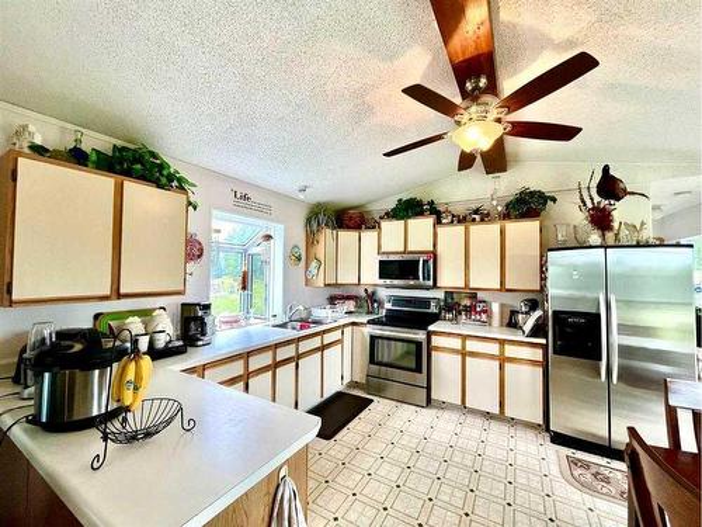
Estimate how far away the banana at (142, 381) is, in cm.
104.9
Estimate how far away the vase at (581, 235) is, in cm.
292.5
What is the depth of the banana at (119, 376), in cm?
102.5
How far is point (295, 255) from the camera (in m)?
3.70
